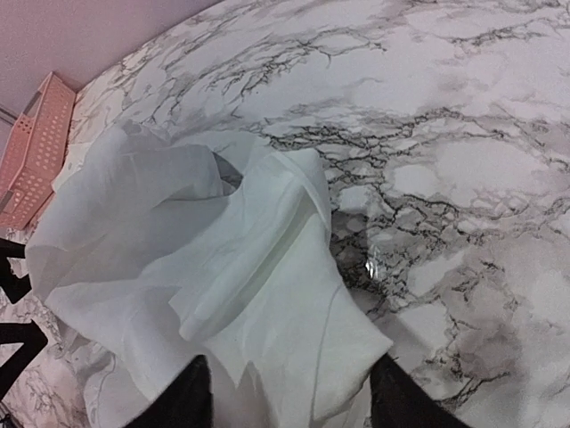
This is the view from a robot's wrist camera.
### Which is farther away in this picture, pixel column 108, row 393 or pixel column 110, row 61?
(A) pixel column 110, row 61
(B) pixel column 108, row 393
A

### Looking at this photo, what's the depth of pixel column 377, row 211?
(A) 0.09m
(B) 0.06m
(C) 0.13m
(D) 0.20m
D

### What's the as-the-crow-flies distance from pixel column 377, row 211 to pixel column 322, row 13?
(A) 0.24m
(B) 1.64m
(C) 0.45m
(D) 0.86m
A

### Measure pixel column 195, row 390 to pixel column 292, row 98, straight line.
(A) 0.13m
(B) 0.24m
B

